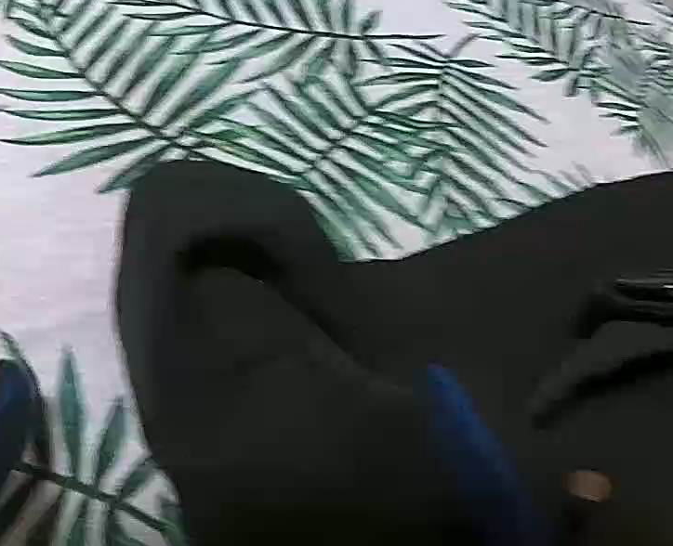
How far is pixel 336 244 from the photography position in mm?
160

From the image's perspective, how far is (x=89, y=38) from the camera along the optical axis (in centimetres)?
18.1

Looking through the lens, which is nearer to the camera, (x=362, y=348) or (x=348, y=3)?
(x=362, y=348)

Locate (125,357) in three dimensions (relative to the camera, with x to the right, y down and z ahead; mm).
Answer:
(-47, 20, 123)

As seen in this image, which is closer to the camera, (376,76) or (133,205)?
(133,205)

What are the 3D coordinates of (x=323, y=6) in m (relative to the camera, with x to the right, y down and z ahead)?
(-0.002, -0.112, 0.223)

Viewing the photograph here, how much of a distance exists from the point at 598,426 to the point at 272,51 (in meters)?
0.17

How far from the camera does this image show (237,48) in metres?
0.20

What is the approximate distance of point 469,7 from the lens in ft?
0.84

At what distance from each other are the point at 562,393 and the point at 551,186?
3.53 inches

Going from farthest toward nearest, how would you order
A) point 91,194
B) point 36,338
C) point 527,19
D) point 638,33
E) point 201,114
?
point 638,33
point 527,19
point 201,114
point 91,194
point 36,338

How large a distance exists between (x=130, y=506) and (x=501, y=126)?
0.18 meters

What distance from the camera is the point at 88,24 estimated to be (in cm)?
18.5

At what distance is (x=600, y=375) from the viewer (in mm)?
137

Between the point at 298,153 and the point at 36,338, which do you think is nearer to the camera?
the point at 36,338

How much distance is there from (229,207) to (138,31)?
3.97 inches

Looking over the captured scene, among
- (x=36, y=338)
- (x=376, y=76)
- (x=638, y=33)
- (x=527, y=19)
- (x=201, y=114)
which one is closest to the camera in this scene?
(x=36, y=338)

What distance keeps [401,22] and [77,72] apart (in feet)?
0.45

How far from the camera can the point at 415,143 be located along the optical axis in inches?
7.55

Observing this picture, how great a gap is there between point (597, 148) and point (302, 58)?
0.422 ft

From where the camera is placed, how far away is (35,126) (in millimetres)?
154

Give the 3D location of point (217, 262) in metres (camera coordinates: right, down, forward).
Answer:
(-0.028, -0.002, 0.132)

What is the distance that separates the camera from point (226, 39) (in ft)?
0.65
